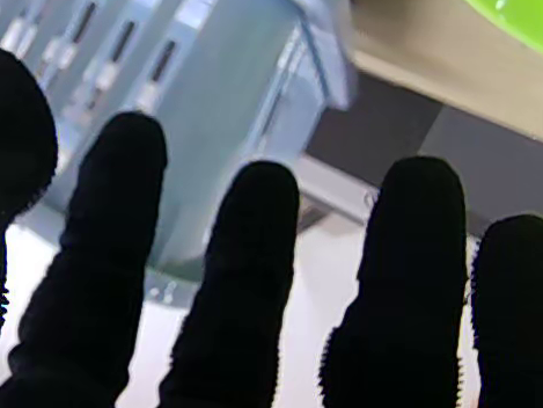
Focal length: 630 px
Question: Between the point at 75,12 and the point at 296,368, what's the distance?
A. 653 mm
B. 458 mm
C. 932 mm
D. 321 mm
Answer: B

Question: Can you tell how far the point at 229,116 is from the camera?
A. 461 mm
B. 251 mm
C. 847 mm
Answer: B

Question: Give an estimate of the distance between the point at 496,49 and the point at 294,136.
A. 527 mm
B. 133 mm
C. 264 mm
Answer: B

